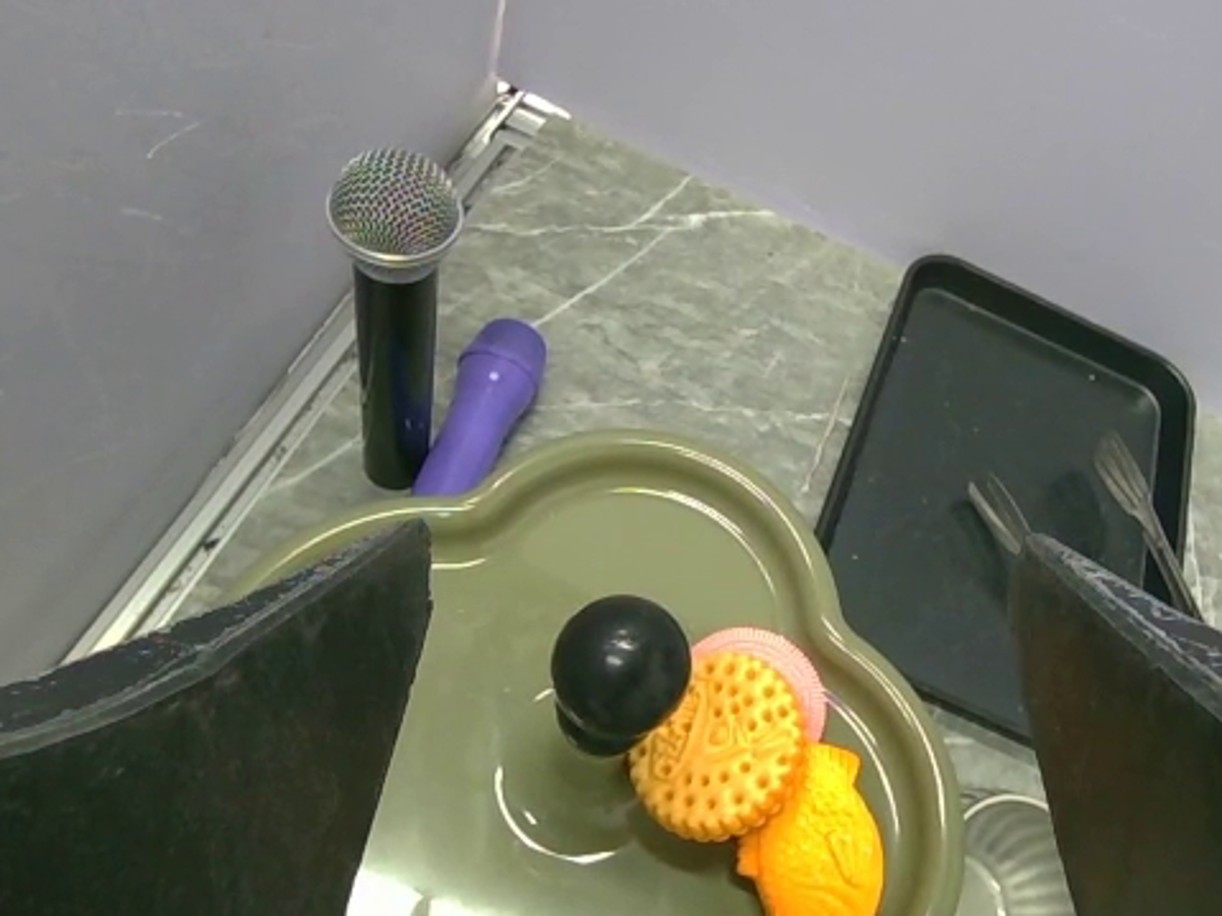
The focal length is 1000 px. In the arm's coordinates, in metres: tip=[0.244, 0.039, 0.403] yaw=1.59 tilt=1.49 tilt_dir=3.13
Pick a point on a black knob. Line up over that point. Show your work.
Black knob: pixel (621, 657)
Going straight down, the gripper lands at: (628, 701)
Offset right in the picture ≈ -0.004 m
Offset up in the picture ≈ 0.007 m
Picture right, in the arm's axes = (cos(yaw), sin(yaw)) = (cos(1.59), sin(1.59)) = (-0.019, 1.000)
Picture up, in the arm's axes = (-sin(yaw), cos(yaw)) = (-1.000, -0.019)
Move = offset right · picture right + offset up · picture up = -0.004 · (-0.019, 1.000) + 0.007 · (-1.000, -0.019) = (-0.007, -0.004) m
Target = tip + move = (0.244, 0.039) + (-0.007, -0.004) = (0.237, 0.035) m
Length of the move = √((-0.007)² + (-0.004)²) = 0.008 m
Already lined up (within 0.02 m)? 0.008 < 0.02, so yes
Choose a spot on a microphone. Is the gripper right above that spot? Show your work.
Microphone: pixel (394, 202)
Going straight down, the gripper lands at: (628, 701)
Offset right in the picture ≈ -0.093 m
Offset up in the picture ≈ 0.228 m
Picture right, in the arm's axes = (cos(yaw), sin(yaw)) = (cos(1.59), sin(1.59)) = (-0.019, 1.000)
Picture up, in the arm's axes = (-sin(yaw), cos(yaw)) = (-1.000, -0.019)
Move = offset right · picture right + offset up · picture up = -0.093 · (-0.019, 1.000) + 0.228 · (-1.000, -0.019) = (-0.226, -0.097) m
Target = tip + move = (0.244, 0.039) + (-0.226, -0.097) = (0.018, -0.058) m
Length of the move = √((-0.226)² + (-0.097)²) = 0.246 m
Lined up (within 0.02 m)? 0.246 ≥ 0.02, so no
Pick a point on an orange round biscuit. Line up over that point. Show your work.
Orange round biscuit: pixel (713, 771)
Going straight down, the gripper lands at: (628, 701)
Offset right in the picture ≈ 0.030 m
Offset up in the picture ≈ 0.001 m
Picture right, in the arm's axes = (cos(yaw), sin(yaw)) = (cos(1.59), sin(1.59)) = (-0.019, 1.000)
Picture up, in the arm's axes = (-sin(yaw), cos(yaw)) = (-1.000, -0.019)
Move = offset right · picture right + offset up · picture up = 0.030 · (-0.019, 1.000) + 0.001 · (-1.000, -0.019) = (-0.002, 0.030) m
Target = tip + move = (0.244, 0.039) + (-0.002, 0.030) = (0.242, 0.069) m
Length of the move = √((-0.002)² + 0.030²) = 0.030 m
Already lined up (within 0.02 m)? 0.030 ≥ 0.02, so no
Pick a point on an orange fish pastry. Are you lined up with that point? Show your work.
Orange fish pastry: pixel (815, 861)
Going straight down, the gripper lands at: (628, 701)
Offset right in the picture ≈ 0.059 m
Offset up in the picture ≈ -0.017 m
Picture right, in the arm's axes = (cos(yaw), sin(yaw)) = (cos(1.59), sin(1.59)) = (-0.019, 1.000)
Picture up, in the arm's axes = (-sin(yaw), cos(yaw)) = (-1.000, -0.019)
Move = offset right · picture right + offset up · picture up = 0.059 · (-0.019, 1.000) + (-0.017) · (-1.000, -0.019) = (0.016, 0.059) m
Target = tip + move = (0.244, 0.039) + (0.016, 0.059) = (0.260, 0.098) m
Length of the move = √(0.016² + 0.059²) = 0.061 m
Lined up (within 0.02 m)? 0.061 ≥ 0.02, so no
